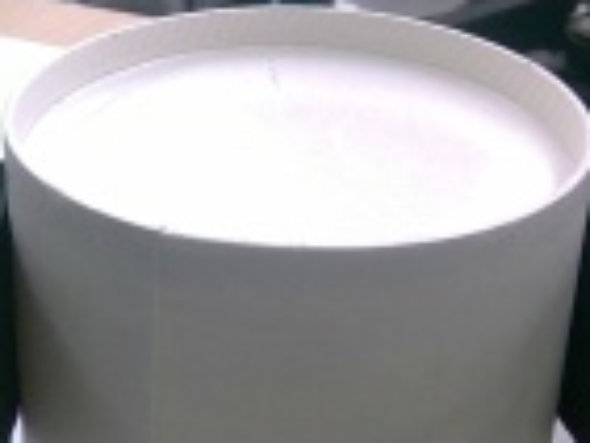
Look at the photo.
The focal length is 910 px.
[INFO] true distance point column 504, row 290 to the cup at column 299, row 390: 2 centimeters.
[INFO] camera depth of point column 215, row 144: 8 centimeters.
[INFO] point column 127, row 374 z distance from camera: 7 centimeters.
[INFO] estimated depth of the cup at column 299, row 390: 7 centimeters.
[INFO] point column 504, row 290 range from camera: 7 centimeters.
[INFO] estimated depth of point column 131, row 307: 7 centimeters.
